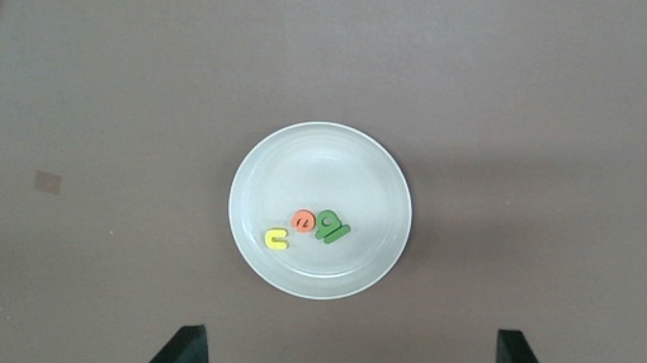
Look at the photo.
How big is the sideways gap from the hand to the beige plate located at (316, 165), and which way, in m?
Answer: 0.07m to the left
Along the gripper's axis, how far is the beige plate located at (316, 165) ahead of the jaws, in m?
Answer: about 0.39m
